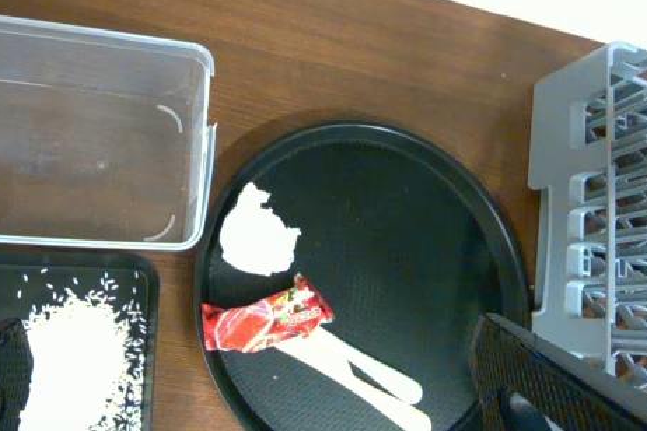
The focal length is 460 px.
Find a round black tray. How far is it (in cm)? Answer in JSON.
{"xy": [408, 255], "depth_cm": 50.2}
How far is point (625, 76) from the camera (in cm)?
53.4
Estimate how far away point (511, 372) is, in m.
0.081
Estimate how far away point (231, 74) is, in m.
0.524
